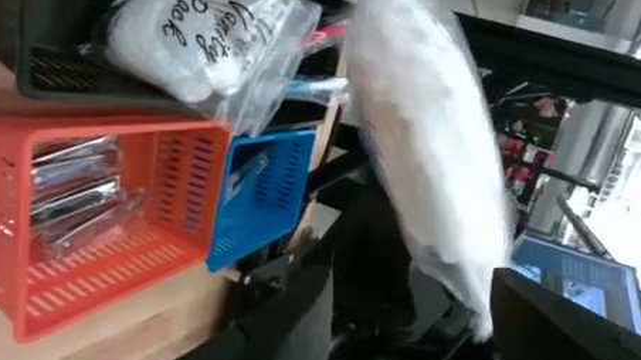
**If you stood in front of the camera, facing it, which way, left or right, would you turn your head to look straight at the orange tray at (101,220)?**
Right

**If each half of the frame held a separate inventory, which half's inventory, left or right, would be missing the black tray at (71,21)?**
Right

